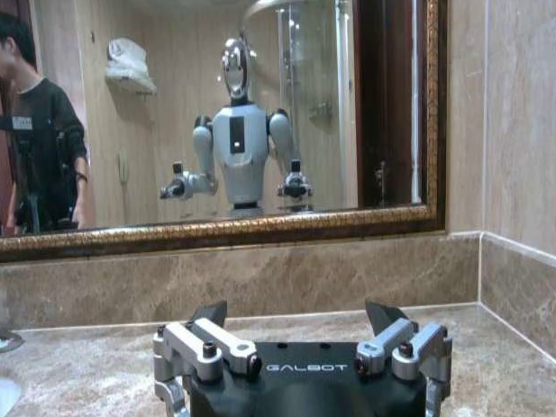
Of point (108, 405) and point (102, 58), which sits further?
point (102, 58)

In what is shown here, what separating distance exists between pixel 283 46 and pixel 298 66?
0.183 m

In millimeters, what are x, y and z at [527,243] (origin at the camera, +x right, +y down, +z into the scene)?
(446, 47, 513)

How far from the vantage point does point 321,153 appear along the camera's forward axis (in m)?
2.537

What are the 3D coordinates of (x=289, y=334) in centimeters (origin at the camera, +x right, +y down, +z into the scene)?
(2.4, 19.6, 60.3)

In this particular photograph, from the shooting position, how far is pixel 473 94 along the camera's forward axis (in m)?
0.614

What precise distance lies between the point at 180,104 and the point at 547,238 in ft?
8.393

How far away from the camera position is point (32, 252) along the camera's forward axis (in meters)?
0.695

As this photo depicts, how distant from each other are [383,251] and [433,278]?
114mm

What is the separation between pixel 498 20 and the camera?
57.3 cm

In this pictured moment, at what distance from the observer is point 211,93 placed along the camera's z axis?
2.527m

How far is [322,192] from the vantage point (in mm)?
2476

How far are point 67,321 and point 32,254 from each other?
14.2 cm

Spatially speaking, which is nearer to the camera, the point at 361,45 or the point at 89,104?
the point at 361,45

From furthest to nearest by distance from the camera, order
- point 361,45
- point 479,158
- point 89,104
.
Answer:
point 89,104 → point 361,45 → point 479,158

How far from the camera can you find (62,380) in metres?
0.531

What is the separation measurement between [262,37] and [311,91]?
1.730ft

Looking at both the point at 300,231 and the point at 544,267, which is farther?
the point at 300,231

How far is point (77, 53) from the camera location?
2078mm

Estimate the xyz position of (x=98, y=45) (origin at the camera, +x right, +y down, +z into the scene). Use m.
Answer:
(-1.395, -0.950, 2.296)

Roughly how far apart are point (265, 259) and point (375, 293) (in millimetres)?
253

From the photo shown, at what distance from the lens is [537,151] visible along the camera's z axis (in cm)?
49.3

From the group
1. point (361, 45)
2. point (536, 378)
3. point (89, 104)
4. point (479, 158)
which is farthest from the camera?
point (89, 104)
